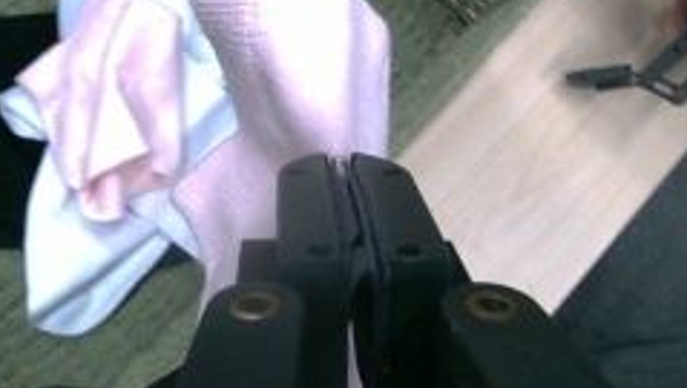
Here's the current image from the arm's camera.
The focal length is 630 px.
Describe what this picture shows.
A black two-jawed gripper is in front of a pale pink cloth, with crumpled pink and pale blue cloths to the left and a light wooden surface with part of another black device to the right.
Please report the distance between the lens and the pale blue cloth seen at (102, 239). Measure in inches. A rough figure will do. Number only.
12
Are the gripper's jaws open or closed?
The gripper's jaws are closed, or very nearly so.
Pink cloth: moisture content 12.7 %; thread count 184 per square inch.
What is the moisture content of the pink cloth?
The moisture content of the pink cloth is 12.7 %.
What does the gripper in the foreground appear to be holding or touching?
A pink cloth
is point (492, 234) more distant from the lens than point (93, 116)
Yes
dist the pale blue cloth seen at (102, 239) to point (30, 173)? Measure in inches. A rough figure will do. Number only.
2
